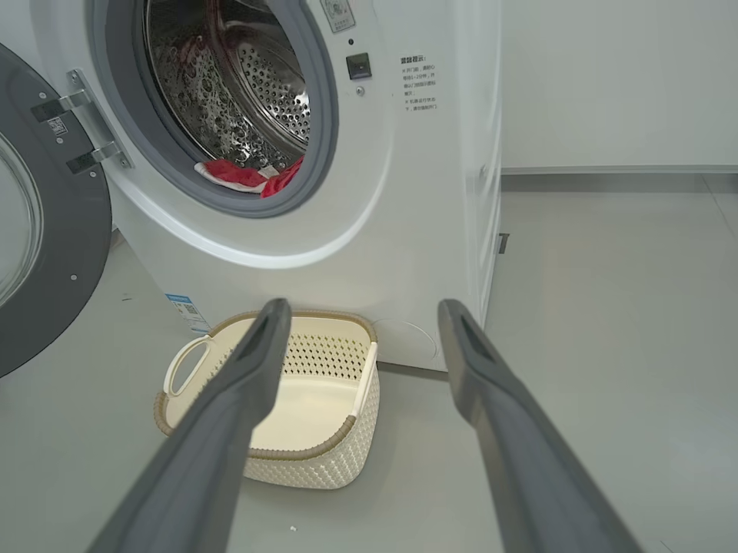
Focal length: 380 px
Input: I need to know which of point x=673, y=313 and point x=683, y=157 is farther from the camera.
A) point x=683, y=157 B) point x=673, y=313
Output: A) point x=683, y=157
Input: Find the difference in distance from the camera, point x=153, y=358 versus point x=288, y=452.
A) 34.3 centimeters B) 22.9 centimeters C) 15.3 centimeters D) 10.2 centimeters
Output: A) 34.3 centimeters
Input: what depth is point x=621, y=226 at
A) 136.7 centimeters B) 26.8 centimeters C) 46.1 centimeters D) 79.4 centimeters
Output: D) 79.4 centimeters
Input: What's the depth to point x=537, y=133?
A) 53.3 centimeters B) 84.2 centimeters C) 133.2 centimeters D) 33.7 centimeters
Output: B) 84.2 centimeters
Input: What's the 3D distance point x=683, y=157 to point x=537, y=133?
A) 50.7 centimeters B) 28.5 centimeters
Output: B) 28.5 centimeters
Input: Depth reading at point x=378, y=62?
A) 34.3 centimeters B) 58.2 centimeters
Output: A) 34.3 centimeters
